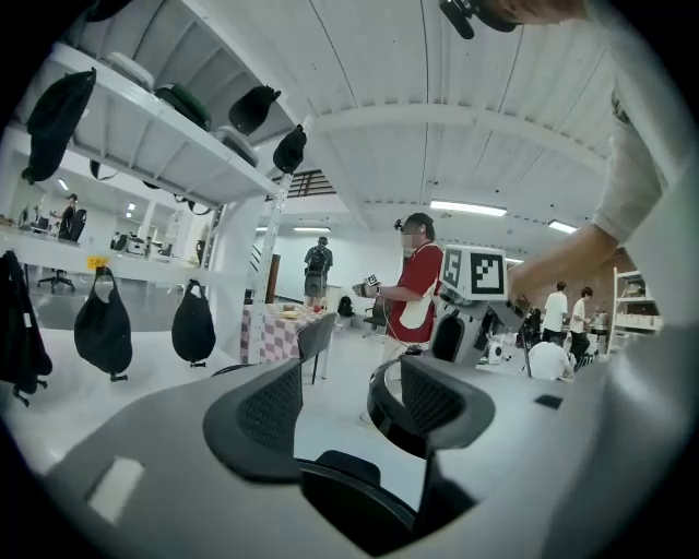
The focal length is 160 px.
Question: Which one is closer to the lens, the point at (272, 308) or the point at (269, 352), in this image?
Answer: The point at (269, 352).

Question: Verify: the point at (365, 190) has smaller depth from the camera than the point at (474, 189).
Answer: No.

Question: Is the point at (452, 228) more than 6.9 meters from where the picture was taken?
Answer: No.

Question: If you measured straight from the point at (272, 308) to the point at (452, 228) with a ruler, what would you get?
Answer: 4.14 meters.

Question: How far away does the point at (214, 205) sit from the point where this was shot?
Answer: 0.84 meters.

